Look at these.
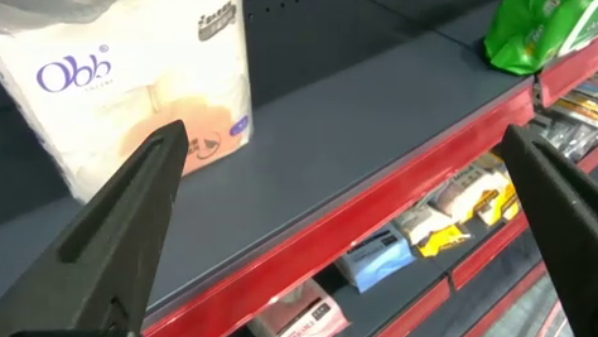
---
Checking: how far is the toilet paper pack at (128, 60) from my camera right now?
10.6 in.
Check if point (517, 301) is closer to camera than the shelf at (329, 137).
No.
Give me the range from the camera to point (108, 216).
3.9 in.
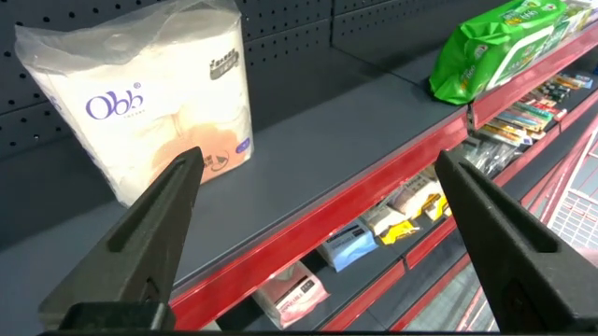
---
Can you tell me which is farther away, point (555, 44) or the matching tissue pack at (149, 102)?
Point (555, 44).
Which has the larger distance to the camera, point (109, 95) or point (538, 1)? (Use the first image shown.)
Point (538, 1).
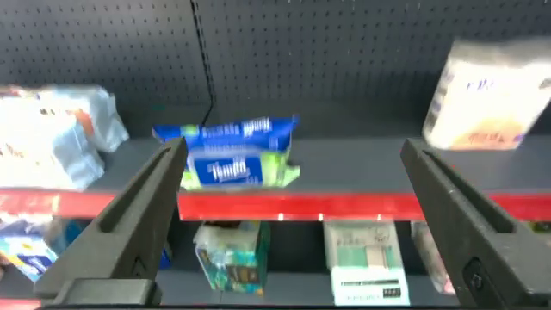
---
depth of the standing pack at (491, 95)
16.1 in.
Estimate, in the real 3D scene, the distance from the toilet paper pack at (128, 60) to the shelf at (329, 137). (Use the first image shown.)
7.3 in.
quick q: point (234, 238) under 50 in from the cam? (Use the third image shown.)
Yes.
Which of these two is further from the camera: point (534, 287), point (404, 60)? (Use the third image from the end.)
Point (534, 287).
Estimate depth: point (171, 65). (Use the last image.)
25.9 in.
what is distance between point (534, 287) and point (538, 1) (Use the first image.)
41.6 in.
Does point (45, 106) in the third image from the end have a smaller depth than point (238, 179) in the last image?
Yes.
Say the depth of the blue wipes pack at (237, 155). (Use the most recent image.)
15.8 in.
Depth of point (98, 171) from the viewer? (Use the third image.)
19.3 in.
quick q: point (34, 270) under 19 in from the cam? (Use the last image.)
No.
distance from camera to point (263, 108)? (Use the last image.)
25.9 in.
